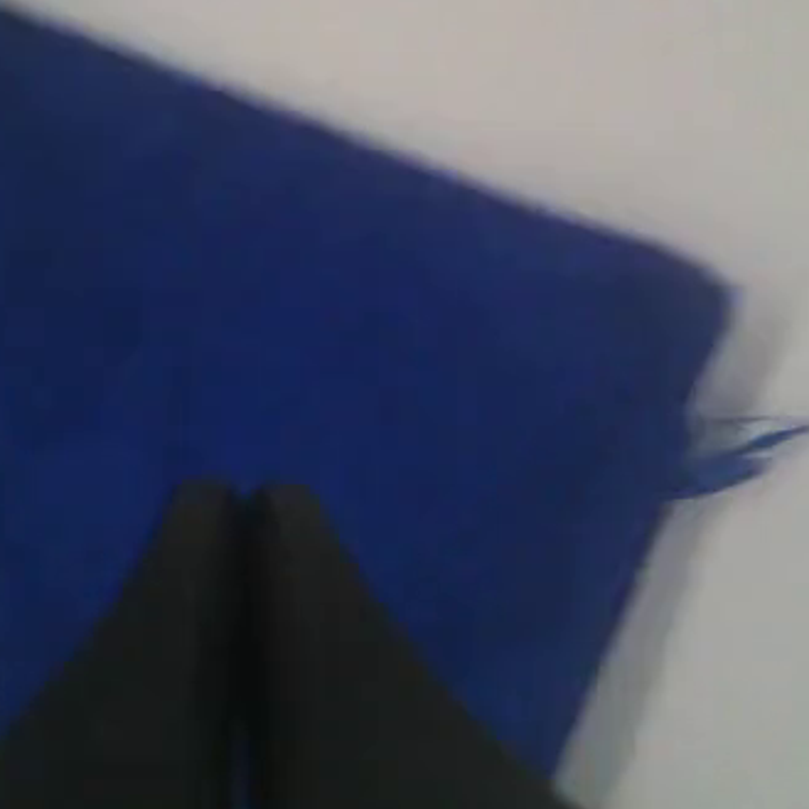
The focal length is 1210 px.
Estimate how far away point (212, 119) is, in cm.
29.5
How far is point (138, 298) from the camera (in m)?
0.281
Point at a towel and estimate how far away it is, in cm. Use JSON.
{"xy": [70, 256], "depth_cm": 28.8}
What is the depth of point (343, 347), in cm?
26.7
